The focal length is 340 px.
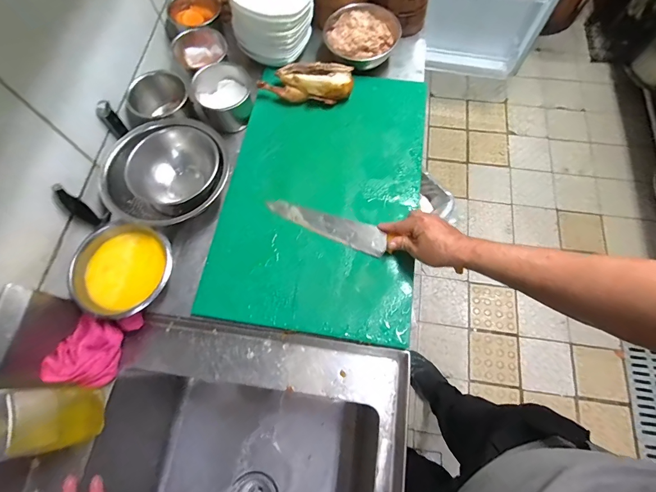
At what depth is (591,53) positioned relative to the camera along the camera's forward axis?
6.437ft

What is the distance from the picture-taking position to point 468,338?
1.43 metres

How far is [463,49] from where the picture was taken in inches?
59.58

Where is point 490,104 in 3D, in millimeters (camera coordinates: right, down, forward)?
(890, -773, 1870)

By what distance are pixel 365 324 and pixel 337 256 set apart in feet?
0.43

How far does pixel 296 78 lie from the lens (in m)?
0.73

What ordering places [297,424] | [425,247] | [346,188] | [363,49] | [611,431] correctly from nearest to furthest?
[425,247], [346,188], [363,49], [297,424], [611,431]

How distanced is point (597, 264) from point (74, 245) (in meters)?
0.82

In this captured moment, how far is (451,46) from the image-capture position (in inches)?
59.79

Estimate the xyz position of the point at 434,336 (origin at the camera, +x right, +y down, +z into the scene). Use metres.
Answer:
(0.445, 0.380, 1.430)

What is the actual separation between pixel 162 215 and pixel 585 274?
27.65 inches

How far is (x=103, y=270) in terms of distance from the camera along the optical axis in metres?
0.57

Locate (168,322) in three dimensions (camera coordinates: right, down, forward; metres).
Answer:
(-0.292, 0.139, 0.626)

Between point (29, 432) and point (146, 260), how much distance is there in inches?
10.93

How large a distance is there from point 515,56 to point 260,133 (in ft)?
4.31

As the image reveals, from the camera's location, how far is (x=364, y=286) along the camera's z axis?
61.7 cm

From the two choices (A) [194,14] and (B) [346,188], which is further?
(A) [194,14]

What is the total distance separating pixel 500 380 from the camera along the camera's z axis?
4.466 ft

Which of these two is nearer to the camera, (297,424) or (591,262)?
(591,262)

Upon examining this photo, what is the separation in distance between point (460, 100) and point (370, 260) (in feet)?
5.36

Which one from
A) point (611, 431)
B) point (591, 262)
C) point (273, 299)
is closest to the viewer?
point (591, 262)

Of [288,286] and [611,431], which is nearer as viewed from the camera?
[288,286]

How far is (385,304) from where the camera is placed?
60.1 centimetres
